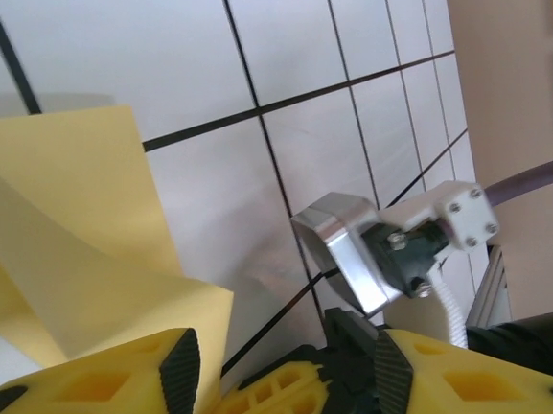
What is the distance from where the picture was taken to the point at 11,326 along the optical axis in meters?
0.108

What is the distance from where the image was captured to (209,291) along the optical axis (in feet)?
0.512

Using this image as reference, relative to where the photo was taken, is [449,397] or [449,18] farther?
[449,18]

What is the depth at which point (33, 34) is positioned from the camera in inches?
4.61

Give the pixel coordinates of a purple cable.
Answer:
(542, 172)

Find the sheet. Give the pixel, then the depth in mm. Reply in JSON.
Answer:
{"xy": [92, 235], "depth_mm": 126}

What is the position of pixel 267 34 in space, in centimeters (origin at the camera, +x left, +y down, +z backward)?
(0.5, -9.1, -20.1)

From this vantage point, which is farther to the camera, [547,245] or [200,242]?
[547,245]

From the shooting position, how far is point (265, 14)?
0.658ft

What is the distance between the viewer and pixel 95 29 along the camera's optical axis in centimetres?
13.2

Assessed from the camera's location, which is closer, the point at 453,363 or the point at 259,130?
the point at 453,363

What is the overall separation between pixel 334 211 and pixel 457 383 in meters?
0.082

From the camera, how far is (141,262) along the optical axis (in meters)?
0.138

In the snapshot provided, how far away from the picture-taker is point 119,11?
139 mm

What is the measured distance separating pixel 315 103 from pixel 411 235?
131 millimetres

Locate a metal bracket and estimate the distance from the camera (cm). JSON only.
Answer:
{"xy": [346, 249], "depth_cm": 13.3}

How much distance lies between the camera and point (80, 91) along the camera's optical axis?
0.127 meters

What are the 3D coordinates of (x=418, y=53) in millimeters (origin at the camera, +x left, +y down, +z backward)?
(-141, -153, -373)

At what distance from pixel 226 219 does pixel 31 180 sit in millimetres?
79

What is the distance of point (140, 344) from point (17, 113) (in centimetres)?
8.1
